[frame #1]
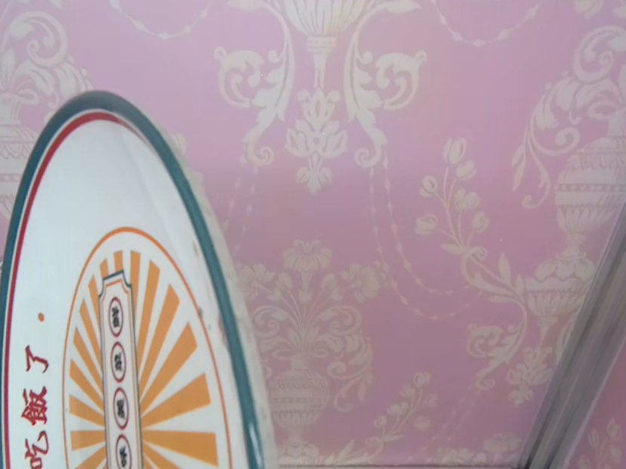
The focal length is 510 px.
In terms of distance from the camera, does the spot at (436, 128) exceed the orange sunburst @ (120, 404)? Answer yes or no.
Yes.

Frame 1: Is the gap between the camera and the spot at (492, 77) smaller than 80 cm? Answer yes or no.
Yes.

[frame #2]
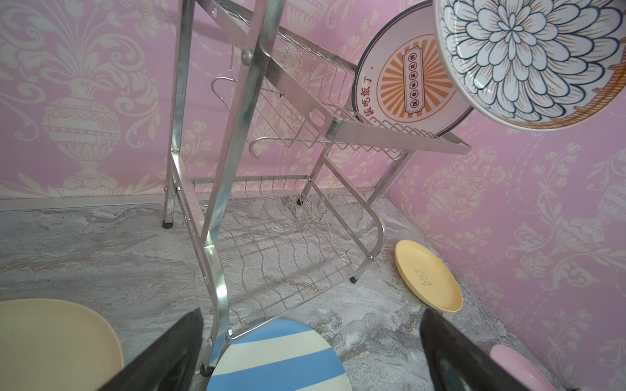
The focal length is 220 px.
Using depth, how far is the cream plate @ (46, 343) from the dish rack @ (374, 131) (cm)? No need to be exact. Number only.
38

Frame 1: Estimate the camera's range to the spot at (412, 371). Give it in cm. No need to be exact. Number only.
63

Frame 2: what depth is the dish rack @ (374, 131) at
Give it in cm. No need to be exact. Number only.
14

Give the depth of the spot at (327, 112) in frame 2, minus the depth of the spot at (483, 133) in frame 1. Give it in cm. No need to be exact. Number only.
-37

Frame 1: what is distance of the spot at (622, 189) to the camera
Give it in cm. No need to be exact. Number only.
53

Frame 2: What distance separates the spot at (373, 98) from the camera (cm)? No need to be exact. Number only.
39

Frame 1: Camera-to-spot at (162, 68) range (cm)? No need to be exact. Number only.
43

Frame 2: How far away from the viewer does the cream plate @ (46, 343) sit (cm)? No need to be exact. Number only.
23

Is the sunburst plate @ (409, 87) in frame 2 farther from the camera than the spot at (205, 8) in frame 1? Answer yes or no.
No.

